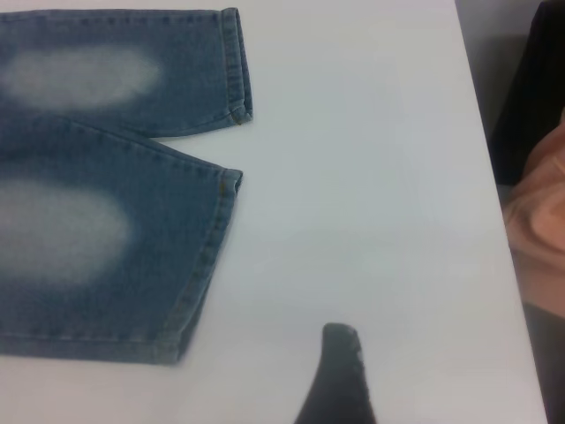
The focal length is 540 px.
Report the depth value at the spot at (398, 362). 41.6 cm
Which has the lower depth value, the spot at (397, 56) or the spot at (482, 304)? The spot at (482, 304)
If I'm looking through this camera, how far away is the spot at (471, 32)? 85.2 cm
